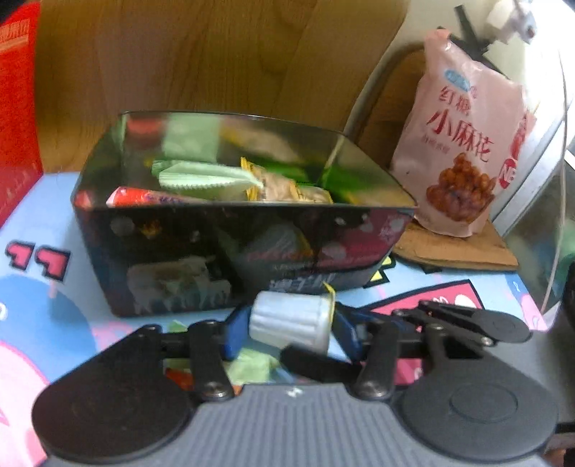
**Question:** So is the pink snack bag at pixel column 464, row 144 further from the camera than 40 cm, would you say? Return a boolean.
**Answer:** False

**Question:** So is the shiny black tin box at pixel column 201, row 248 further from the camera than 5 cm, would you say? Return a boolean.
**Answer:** True

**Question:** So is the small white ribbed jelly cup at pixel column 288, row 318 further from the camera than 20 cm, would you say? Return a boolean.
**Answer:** False

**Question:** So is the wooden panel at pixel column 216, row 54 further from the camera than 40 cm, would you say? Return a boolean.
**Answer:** False

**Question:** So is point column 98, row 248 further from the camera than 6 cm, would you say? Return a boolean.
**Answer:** True

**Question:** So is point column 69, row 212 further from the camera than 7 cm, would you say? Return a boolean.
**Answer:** True

